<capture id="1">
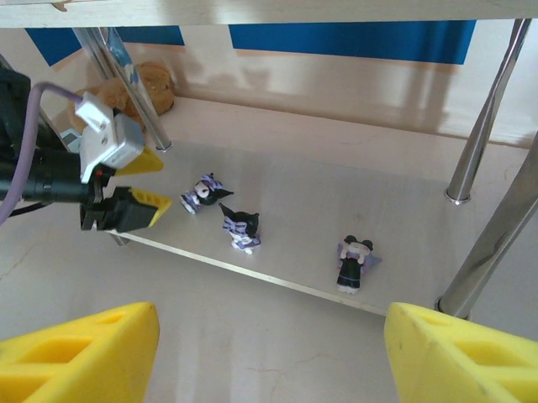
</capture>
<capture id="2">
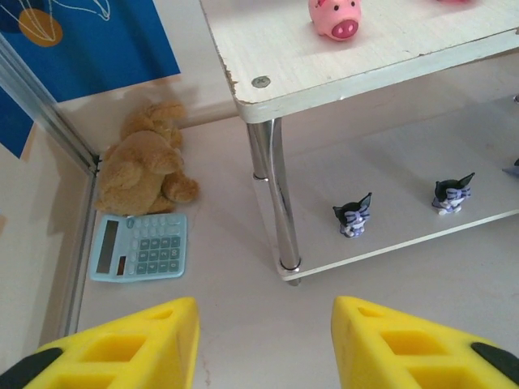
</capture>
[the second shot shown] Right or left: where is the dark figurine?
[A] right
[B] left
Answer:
A
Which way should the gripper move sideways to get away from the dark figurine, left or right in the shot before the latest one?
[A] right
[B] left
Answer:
B
